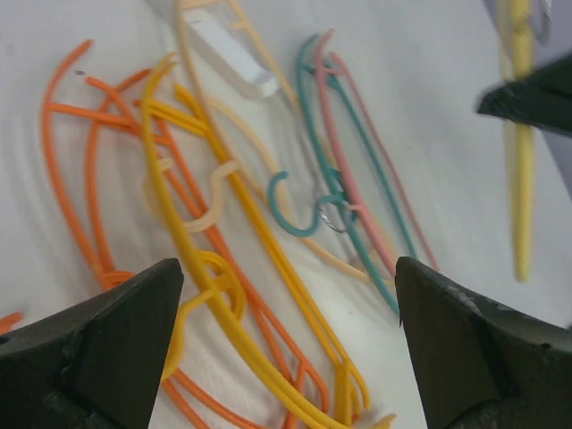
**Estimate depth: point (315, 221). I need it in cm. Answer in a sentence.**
The camera sees point (315, 221) at a depth of 34.4 cm.

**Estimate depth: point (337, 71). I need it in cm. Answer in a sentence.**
The camera sees point (337, 71) at a depth of 46.0 cm.

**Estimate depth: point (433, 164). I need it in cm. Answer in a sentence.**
The camera sees point (433, 164) at a depth of 51.4 cm.

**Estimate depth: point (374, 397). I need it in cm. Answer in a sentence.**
The camera sees point (374, 397) at a depth of 37.0 cm.

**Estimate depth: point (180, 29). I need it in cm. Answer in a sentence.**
The camera sees point (180, 29) at a depth of 37.3 cm.

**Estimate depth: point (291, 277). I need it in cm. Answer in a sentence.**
The camera sees point (291, 277) at a depth of 35.1 cm.

